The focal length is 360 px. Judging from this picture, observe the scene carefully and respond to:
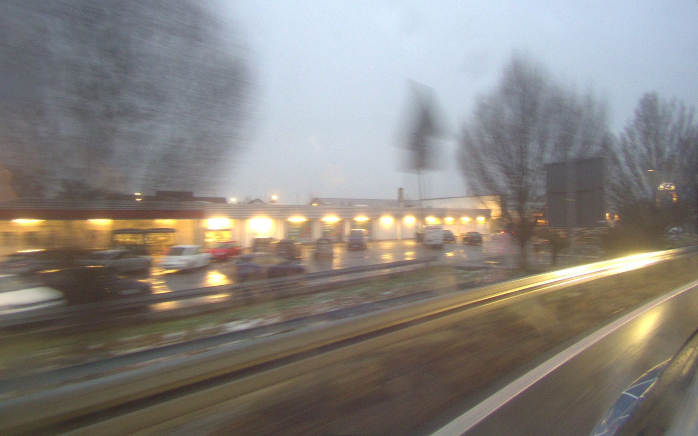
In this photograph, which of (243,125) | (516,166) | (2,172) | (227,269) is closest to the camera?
(2,172)

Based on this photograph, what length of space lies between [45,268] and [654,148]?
25.9 meters

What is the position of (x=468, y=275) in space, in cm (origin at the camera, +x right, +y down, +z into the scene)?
(710, 342, 2060)

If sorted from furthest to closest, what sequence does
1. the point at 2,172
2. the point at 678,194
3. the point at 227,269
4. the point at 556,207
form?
the point at 678,194, the point at 227,269, the point at 556,207, the point at 2,172

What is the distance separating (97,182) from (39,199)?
1.89ft

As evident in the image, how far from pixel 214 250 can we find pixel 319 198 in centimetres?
5272

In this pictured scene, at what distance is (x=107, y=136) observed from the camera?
4.03 m

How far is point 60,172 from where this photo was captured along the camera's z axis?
14.1 feet

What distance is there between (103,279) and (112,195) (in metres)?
1.07

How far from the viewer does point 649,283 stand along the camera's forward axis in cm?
829

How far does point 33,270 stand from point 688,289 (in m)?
11.6

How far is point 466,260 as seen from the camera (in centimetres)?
2496

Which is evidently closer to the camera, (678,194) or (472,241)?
(678,194)

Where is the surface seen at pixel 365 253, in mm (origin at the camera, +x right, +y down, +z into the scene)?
(1880, 3307, 31324)

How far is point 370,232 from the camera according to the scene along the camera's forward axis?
168 feet

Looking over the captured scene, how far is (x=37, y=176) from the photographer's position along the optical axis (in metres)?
4.28

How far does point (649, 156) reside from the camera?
1829 centimetres

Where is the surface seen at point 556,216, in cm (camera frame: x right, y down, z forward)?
(587, 6, 999)

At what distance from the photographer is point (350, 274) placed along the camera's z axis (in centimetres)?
1932

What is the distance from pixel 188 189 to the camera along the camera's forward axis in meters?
4.92

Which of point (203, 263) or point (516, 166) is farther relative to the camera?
point (203, 263)

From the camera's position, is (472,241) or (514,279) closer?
(514,279)

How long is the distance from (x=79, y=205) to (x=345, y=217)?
4399 cm
